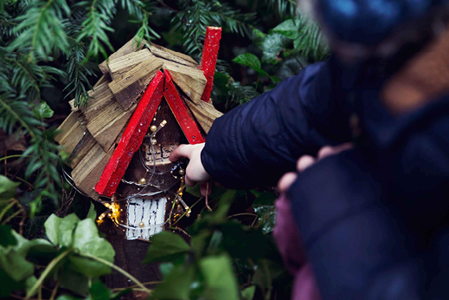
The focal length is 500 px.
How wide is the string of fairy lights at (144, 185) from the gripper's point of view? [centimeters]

14.3

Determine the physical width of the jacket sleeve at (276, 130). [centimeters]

9.1

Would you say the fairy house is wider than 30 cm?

No

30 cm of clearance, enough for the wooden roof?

Yes

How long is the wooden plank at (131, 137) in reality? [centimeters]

17.7

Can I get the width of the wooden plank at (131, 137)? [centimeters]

2.6

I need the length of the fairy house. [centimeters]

29.3

